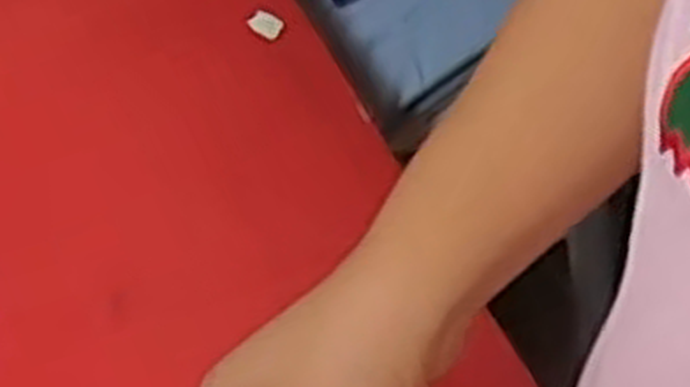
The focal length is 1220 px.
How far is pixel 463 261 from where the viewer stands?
443 millimetres

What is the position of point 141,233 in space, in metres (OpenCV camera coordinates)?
(-0.106, 0.021, 0.630)

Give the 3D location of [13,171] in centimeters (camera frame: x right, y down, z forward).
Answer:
(-17.8, -1.2, 63.9)

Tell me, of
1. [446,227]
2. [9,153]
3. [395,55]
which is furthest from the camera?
[395,55]

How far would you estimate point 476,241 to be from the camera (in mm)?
442

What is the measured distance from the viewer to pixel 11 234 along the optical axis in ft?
2.010

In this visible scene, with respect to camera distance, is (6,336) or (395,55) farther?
(395,55)

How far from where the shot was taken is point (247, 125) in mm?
675

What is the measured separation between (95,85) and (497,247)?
31.2cm

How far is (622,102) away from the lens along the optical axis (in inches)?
17.23

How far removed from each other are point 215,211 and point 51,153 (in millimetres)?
97

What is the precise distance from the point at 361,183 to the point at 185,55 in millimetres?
131

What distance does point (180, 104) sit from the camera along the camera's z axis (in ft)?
2.225

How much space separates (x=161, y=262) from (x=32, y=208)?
0.075 meters

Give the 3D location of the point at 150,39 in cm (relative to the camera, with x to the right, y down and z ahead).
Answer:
(-11.2, -8.9, 69.7)

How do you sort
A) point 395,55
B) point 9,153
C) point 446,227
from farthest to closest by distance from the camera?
point 395,55 → point 9,153 → point 446,227

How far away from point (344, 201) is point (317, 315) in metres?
0.201

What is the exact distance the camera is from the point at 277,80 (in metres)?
0.690

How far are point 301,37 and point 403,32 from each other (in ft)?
0.701

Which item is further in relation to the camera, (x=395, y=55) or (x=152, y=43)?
(x=395, y=55)

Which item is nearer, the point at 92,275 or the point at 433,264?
the point at 433,264

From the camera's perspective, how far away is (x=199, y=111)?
0.677m

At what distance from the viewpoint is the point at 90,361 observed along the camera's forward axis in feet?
1.905
